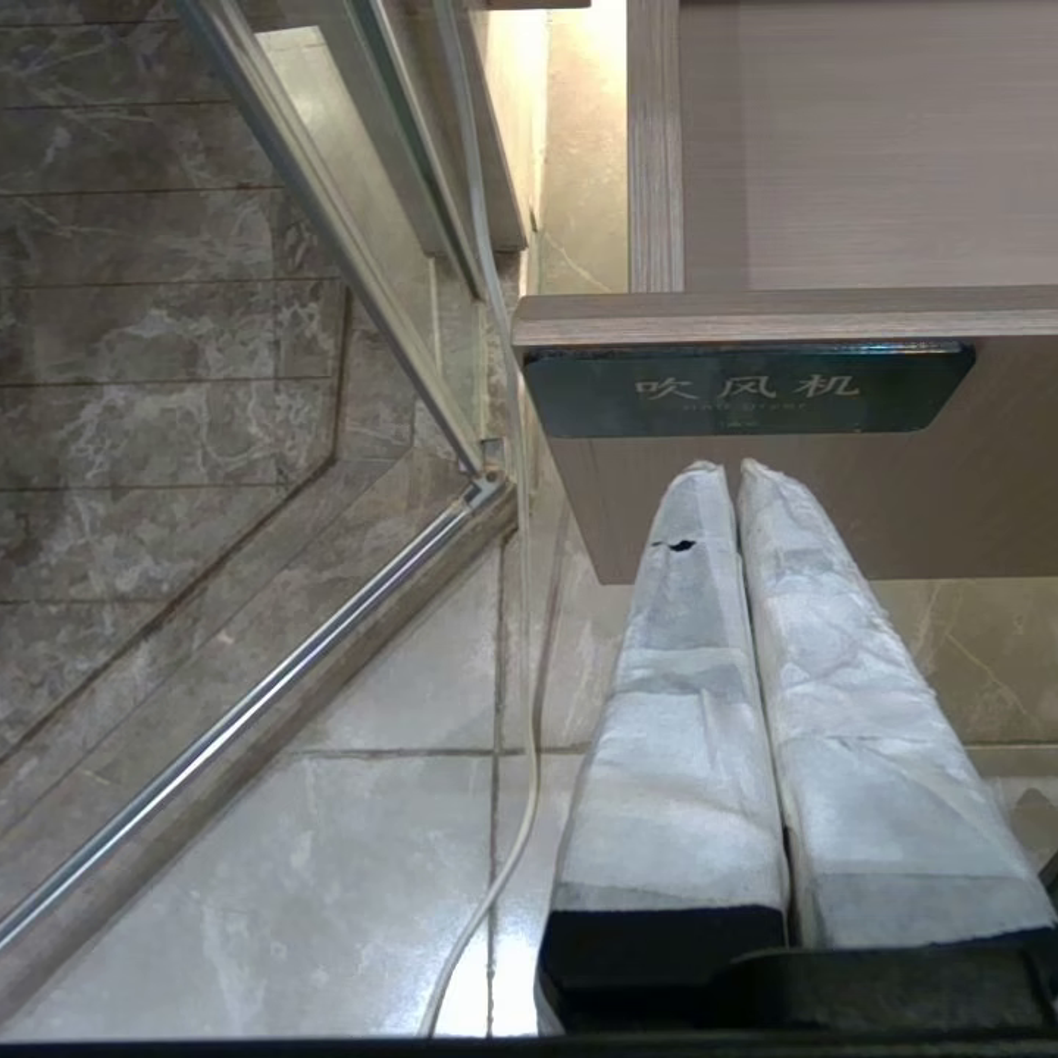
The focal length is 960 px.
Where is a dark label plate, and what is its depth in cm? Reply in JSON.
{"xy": [642, 391], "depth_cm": 21.8}
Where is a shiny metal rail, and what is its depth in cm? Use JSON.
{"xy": [487, 487], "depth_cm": 58.9}
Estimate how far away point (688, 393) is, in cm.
22.2
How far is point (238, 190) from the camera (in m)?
0.67
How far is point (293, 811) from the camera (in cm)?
57.3
